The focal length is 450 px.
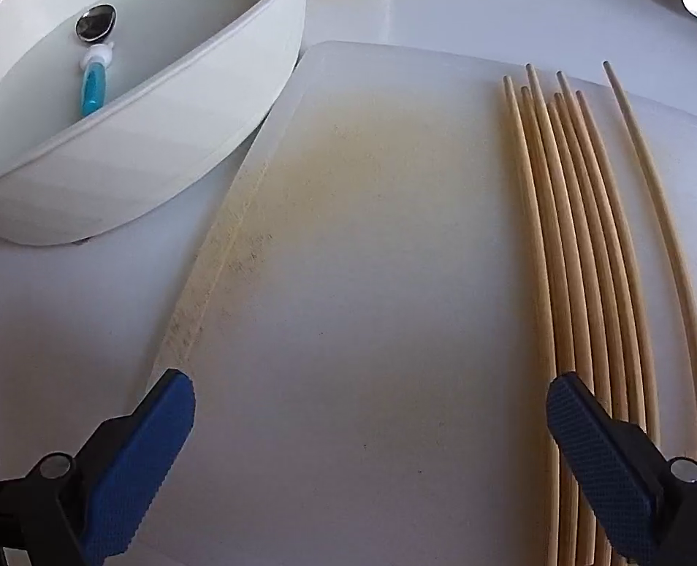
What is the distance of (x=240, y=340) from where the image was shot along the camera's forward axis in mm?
163

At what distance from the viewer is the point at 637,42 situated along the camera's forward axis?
0.244m

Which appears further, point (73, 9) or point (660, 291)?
point (73, 9)

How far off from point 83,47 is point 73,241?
164mm

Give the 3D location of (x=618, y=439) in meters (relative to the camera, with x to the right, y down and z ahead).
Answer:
(0.053, 0.032, 0.074)

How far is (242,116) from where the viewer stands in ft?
0.628

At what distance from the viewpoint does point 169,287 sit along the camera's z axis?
0.184 metres

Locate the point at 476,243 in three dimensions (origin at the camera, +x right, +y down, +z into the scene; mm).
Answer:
(51, -15, 172)

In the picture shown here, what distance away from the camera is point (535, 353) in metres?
0.150

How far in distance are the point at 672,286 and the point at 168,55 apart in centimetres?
29.5

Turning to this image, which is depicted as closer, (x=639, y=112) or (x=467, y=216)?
(x=467, y=216)

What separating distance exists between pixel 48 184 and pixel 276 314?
104 millimetres

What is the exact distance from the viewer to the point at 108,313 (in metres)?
0.182

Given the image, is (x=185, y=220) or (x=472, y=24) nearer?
(x=185, y=220)

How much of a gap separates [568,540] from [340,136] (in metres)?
0.192

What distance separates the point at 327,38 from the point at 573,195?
0.178 metres

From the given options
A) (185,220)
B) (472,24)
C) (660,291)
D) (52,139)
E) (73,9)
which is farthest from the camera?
(73,9)

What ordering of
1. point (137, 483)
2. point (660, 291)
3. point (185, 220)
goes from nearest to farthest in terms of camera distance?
point (137, 483)
point (660, 291)
point (185, 220)

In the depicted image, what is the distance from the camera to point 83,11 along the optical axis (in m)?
0.281

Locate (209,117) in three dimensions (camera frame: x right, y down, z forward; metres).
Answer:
(-0.059, -0.068, 0.171)

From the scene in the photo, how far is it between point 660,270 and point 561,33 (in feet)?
0.618

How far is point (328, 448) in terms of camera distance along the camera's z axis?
143 millimetres

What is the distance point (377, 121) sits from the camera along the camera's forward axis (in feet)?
0.672
